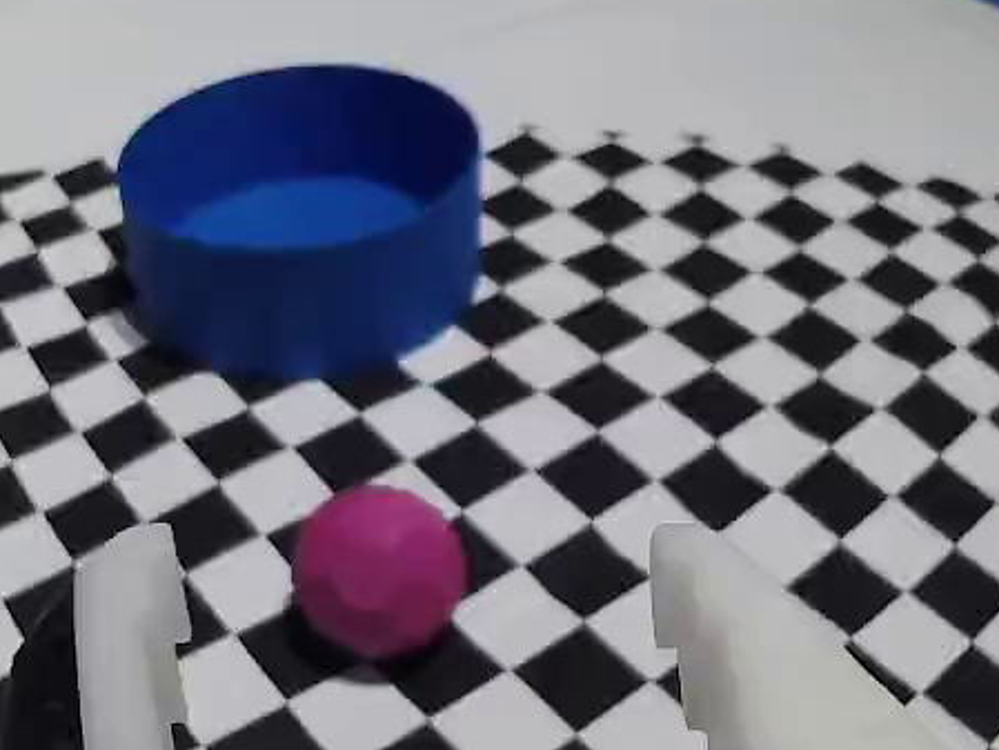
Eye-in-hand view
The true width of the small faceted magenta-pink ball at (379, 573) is 3.2 cm.
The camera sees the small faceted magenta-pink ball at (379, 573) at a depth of 22.0 cm.
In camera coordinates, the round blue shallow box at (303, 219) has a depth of 36.0 cm.
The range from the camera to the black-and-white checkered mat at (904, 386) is 31.0 cm.
